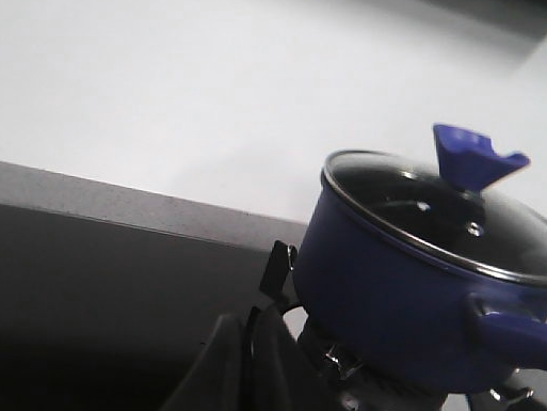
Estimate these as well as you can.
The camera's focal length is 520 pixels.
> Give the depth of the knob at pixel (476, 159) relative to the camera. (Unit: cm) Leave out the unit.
30.8
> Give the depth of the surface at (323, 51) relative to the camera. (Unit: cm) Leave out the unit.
55.8
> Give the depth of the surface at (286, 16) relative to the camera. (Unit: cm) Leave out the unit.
53.5
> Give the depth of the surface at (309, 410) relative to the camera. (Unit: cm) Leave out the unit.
6.8
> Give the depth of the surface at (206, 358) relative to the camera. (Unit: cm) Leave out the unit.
8.5
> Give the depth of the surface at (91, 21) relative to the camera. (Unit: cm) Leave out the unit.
49.6
